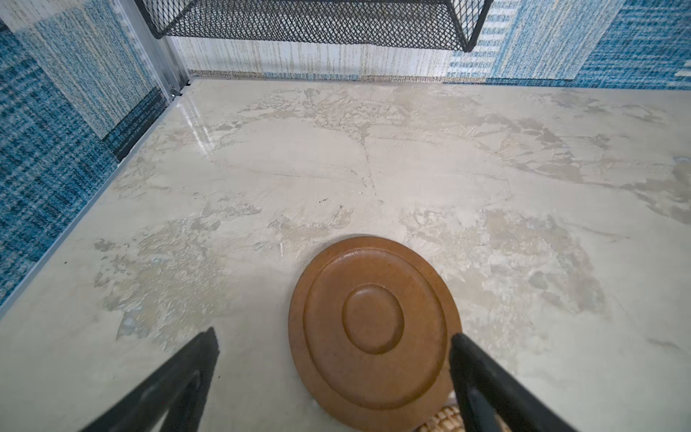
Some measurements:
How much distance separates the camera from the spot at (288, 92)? 0.342 m
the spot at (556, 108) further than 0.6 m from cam no
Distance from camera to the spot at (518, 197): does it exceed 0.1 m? yes
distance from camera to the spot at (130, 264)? 0.190 m
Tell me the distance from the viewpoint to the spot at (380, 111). 0.312 m
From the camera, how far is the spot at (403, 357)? 0.147 m
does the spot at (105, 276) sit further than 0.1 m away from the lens yes
